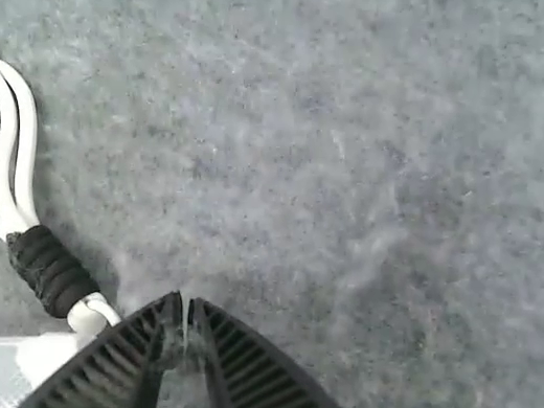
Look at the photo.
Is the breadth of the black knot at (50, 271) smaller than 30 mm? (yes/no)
Yes.
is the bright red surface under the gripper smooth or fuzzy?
The surface isn't red, it's a mottled grey, and it looks fuzzy like felt or carpet.
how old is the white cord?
Can't tell its age from a photo.
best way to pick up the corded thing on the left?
Close the jaws across the thick wrapped section, since the loose cord loop may flex and slip.
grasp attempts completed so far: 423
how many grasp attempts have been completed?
423 grasp attempts are done so far.
